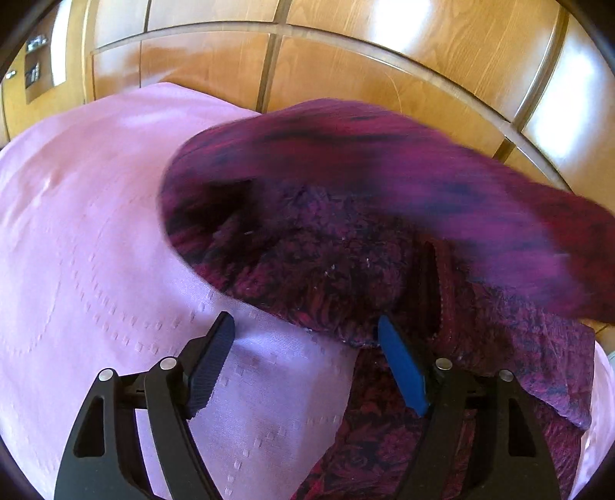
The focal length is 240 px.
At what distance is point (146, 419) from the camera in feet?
0.26

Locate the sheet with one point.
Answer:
(96, 230)

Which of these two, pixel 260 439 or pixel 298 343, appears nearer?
pixel 260 439

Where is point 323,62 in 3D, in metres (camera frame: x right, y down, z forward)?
(0.024, -0.281, 0.266)

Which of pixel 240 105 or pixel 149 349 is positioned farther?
pixel 240 105

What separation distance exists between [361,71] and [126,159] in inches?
12.76

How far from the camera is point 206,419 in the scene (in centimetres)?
9.0

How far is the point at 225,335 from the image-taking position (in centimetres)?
10.4

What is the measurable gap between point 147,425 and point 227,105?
425 mm

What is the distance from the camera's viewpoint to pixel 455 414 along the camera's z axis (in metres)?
0.05

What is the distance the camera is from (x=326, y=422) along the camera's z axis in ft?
0.34

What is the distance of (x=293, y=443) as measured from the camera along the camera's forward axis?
0.304 ft

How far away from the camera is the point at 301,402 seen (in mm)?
108

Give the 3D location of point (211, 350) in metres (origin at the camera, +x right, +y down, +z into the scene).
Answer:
(-0.039, 0.040, 0.086)

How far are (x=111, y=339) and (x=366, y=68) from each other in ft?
1.32

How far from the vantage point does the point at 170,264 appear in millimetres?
137

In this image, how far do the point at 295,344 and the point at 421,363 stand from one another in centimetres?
7.4

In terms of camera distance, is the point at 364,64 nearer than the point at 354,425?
No
